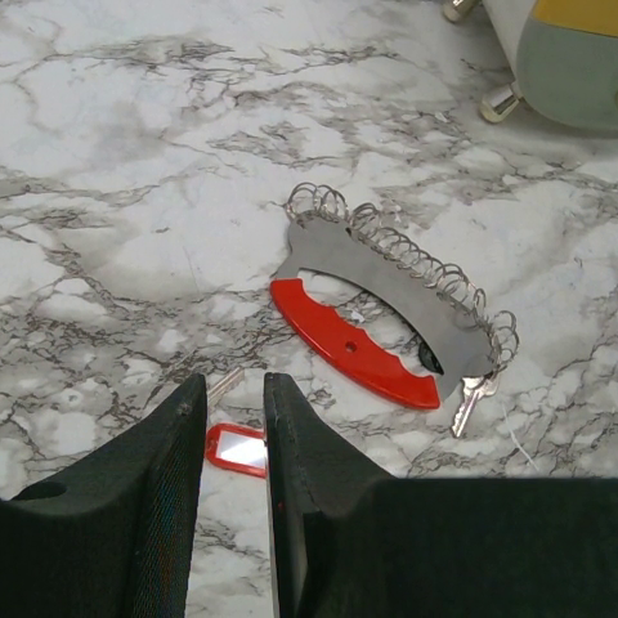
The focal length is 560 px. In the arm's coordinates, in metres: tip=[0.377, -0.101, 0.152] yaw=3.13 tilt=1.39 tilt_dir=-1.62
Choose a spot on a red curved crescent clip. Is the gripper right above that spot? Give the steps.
Red curved crescent clip: pixel (343, 344)
Going straight down, the gripper lands at: (185, 493)
Error right in the image ≈ 0.083 m
Error up in the image ≈ 0.084 m
Image right, in the arm's axes = (cos(yaw), sin(yaw)) = (cos(3.13), sin(3.13)) = (-1.000, 0.012)
Image up, in the arm's axes = (-sin(yaw), cos(yaw)) = (-0.012, -1.000)
Move = error right × image right + error up × image up = 0.083 × (-1.000, 0.012) + 0.084 × (-0.012, -1.000) = (-0.084, -0.083) m
Target = tip + move = (0.377, -0.101) + (-0.084, -0.083) = (0.293, -0.184) m
Distance to move = √((-0.084)² + (-0.083)²) = 0.118 m
Lined up (within 0.02 m)? 0.118 ≥ 0.02, so no
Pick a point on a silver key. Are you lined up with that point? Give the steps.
Silver key: pixel (479, 386)
Going straight down, the gripper lands at: (185, 493)
Error right in the image ≈ 0.168 m
Error up in the image ≈ 0.067 m
Image right, in the arm's axes = (cos(yaw), sin(yaw)) = (cos(3.13), sin(3.13)) = (-1.000, 0.012)
Image up, in the arm's axes = (-sin(yaw), cos(yaw)) = (-0.012, -1.000)
Move = error right × image right + error up × image up = 0.168 × (-1.000, 0.012) + 0.067 × (-0.012, -1.000) = (-0.169, -0.065) m
Target = tip + move = (0.377, -0.101) + (-0.169, -0.065) = (0.208, -0.166) m
Distance to move = √((-0.169)² + (-0.065)²) = 0.181 m
Lined up (within 0.02 m)? 0.181 ≥ 0.02, so no
